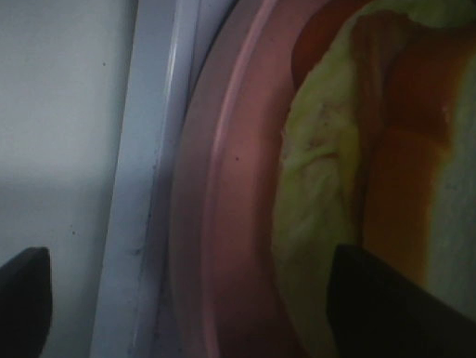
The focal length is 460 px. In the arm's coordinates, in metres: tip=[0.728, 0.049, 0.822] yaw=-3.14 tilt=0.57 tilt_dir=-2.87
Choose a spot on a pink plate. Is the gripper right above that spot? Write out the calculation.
Pink plate: at (231, 224)
Spot straight below the gripper: (147, 246)
Gap right in the picture ~ 0.023 m
Gap up in the picture ~ 0.007 m
Picture right, in the arm's axes = (cos(yaw), sin(yaw)) = (cos(-3.14), sin(-3.14)) = (-1.000, -0.002)
Picture up, in the arm's axes = (-sin(yaw), cos(yaw)) = (0.002, -1.000)
Move = gap right * picture right + gap up * picture up = 0.023 * (-1.000, -0.002) + 0.007 * (0.002, -1.000) = (-0.023, -0.007) m
Target = tip + move = (0.728, 0.049) + (-0.023, -0.007) = (0.705, 0.042) m
Length of the move = sqrt((-0.023)**2 + (-0.007)**2) = 0.024 m
Lined up (within 0.02 m)? 0.024 >= 0.02, so no
